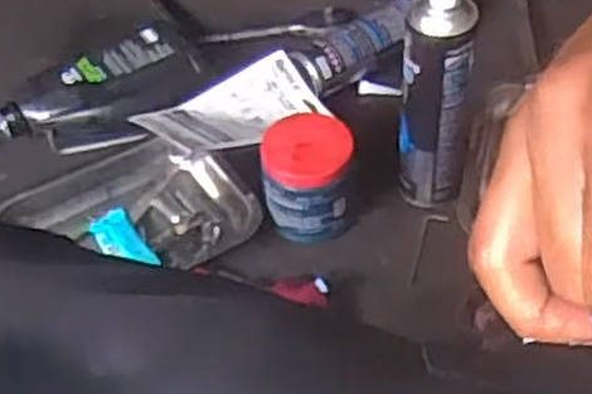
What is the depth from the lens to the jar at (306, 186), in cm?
91.3
